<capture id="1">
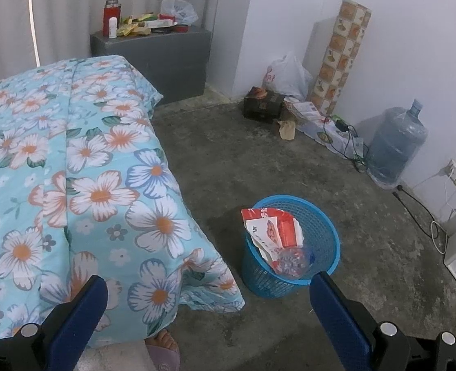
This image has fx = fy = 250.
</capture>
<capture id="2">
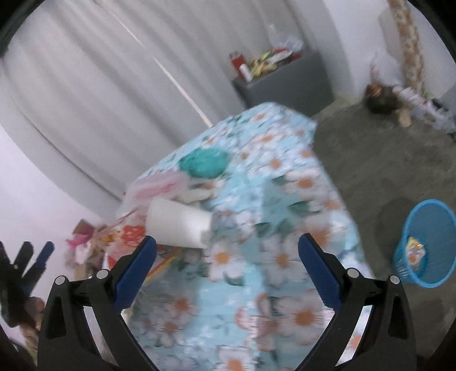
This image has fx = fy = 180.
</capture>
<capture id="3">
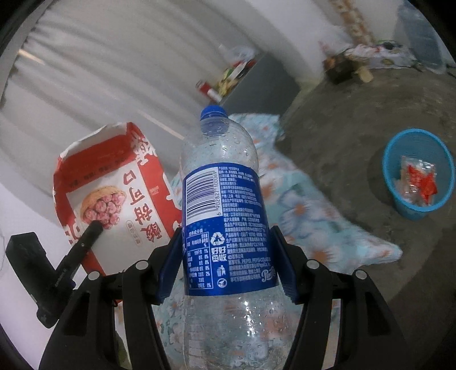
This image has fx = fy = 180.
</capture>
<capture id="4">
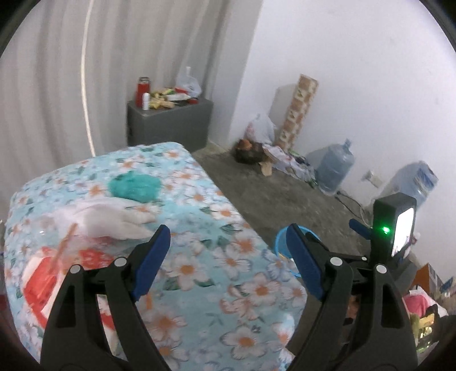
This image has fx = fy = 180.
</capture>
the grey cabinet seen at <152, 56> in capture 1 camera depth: 1.017m
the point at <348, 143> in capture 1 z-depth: 1.180m
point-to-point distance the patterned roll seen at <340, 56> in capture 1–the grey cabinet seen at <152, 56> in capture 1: 0.940m
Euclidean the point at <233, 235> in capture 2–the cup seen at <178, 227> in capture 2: 0.076m
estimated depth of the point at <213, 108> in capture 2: 1.049m
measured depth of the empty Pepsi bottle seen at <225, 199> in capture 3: 0.102m
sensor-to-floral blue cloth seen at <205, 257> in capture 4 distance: 0.277m
